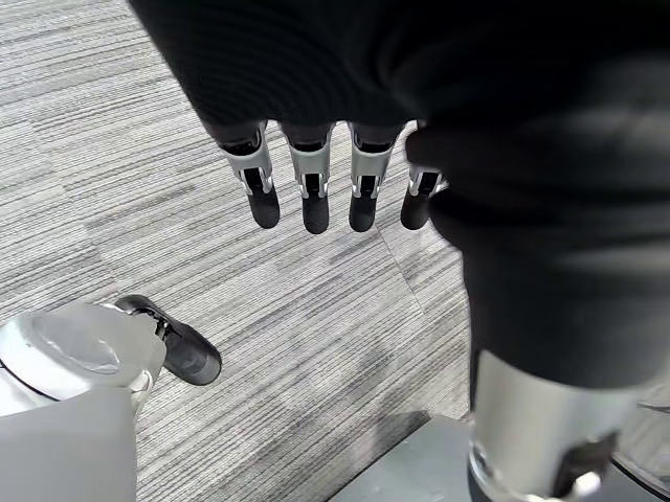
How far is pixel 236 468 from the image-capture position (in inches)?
20.31

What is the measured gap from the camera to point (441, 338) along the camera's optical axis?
0.67 meters

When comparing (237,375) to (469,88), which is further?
(237,375)

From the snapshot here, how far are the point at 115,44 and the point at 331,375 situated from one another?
64.2 cm

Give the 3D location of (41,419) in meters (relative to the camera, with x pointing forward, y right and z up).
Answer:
(0.179, -0.166, -0.082)

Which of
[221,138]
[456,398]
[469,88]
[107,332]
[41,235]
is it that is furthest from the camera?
[456,398]

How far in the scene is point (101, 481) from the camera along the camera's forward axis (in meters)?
0.18

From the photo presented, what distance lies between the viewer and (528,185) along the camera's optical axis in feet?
0.15

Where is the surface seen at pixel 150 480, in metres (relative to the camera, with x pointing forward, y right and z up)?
(0.477, -0.279, -0.305)

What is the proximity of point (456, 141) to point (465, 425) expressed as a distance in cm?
58.5

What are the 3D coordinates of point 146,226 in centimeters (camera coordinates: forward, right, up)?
(50.3, -30.1, 6.8)

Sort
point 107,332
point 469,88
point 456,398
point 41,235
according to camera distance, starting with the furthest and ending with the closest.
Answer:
point 456,398
point 41,235
point 107,332
point 469,88

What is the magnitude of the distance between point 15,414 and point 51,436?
2.5 cm

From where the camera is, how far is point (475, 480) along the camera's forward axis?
0.324ft

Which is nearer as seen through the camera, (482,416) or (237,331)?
(482,416)

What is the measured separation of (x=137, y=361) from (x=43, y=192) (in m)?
0.37

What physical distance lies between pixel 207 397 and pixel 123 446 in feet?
1.08

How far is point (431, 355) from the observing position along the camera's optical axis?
2.165 ft

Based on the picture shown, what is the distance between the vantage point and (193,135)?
0.54m

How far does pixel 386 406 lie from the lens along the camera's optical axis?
24.17 inches

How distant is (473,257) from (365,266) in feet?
1.86

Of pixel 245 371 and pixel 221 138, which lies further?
pixel 245 371

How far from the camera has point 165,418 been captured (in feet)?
1.61
